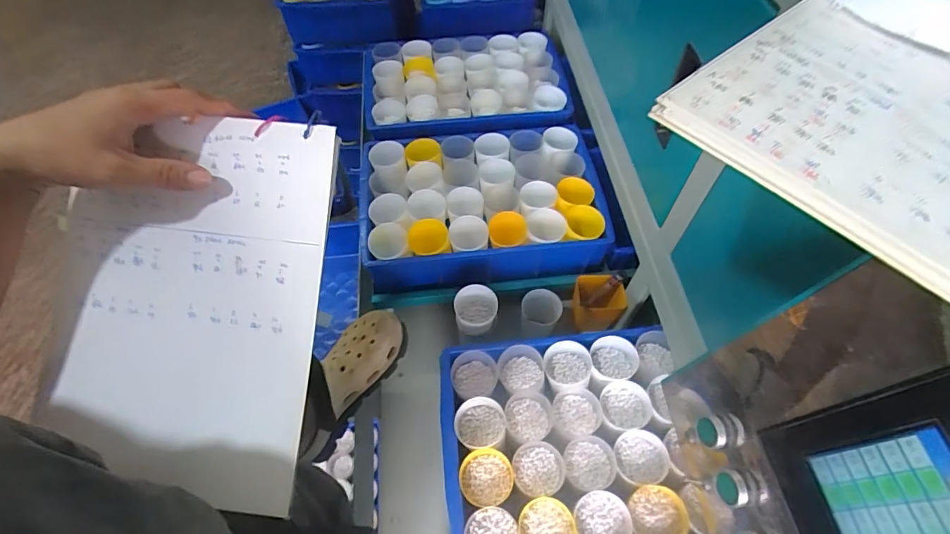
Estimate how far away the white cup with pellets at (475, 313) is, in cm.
70.5
